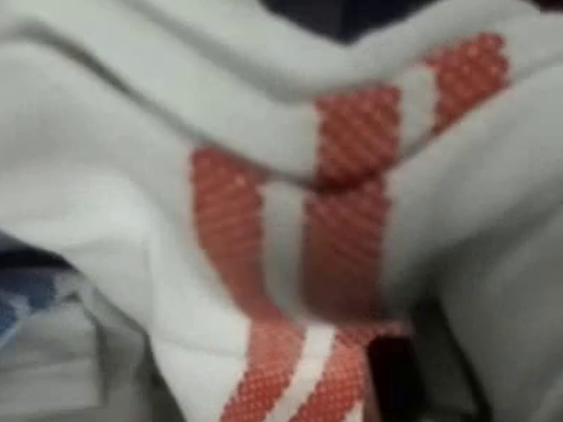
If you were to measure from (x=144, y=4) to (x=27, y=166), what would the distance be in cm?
3.1

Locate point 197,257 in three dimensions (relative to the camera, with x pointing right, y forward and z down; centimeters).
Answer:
(-1.2, 15.3, 0.7)

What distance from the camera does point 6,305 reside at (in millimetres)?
268

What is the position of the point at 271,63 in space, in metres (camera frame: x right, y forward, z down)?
(-0.001, 0.141, -0.020)

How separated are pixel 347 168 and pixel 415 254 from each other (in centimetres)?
1.6

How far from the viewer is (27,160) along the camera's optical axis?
0.157 meters

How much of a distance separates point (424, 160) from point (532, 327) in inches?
1.14

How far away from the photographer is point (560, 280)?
14.6 cm

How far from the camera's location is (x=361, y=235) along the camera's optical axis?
14.4 centimetres

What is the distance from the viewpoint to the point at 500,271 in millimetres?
148

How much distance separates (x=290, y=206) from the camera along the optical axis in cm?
14.3

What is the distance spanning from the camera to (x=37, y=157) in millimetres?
157

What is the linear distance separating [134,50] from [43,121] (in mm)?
19

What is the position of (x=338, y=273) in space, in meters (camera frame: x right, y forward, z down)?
(0.008, 0.149, 0.009)

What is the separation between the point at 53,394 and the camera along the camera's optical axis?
279mm

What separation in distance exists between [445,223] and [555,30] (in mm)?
30

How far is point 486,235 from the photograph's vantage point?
0.147 meters

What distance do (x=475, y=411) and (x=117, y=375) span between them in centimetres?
17.5
